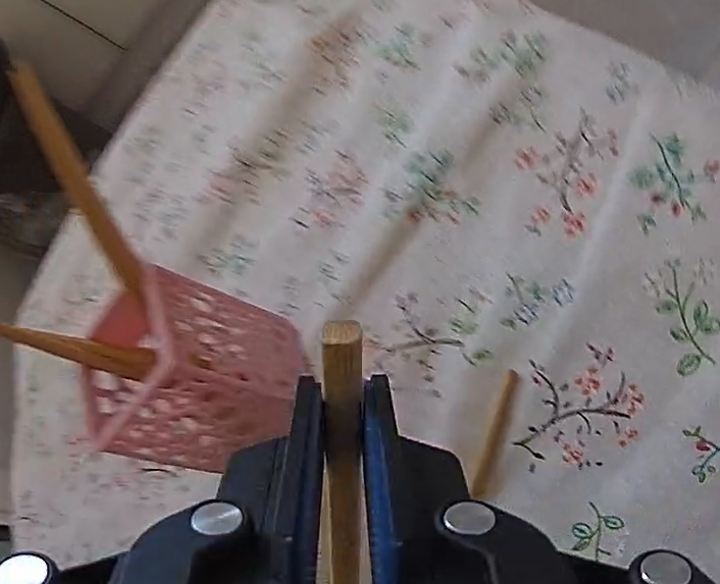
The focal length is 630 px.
Order pixel [116, 446] and pixel [61, 552] by distance to the camera: which is closest? Answer in JSON.

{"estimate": "pixel [116, 446]"}

Pixel [538, 171] closer than 20 in to the lens? Answer in JSON.

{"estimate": true}

Measured from the camera, is pixel [433, 228] farther than pixel [546, 378]? Answer in JSON.

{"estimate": true}

What distance is there between pixel [538, 171] and pixel [61, 552]? (in inches) Round it. Answer in JSON.

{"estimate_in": 18}

So how far away from us is pixel [138, 316] in this picture? (in inches) Round it. Answer in JSON.

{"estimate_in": 12}

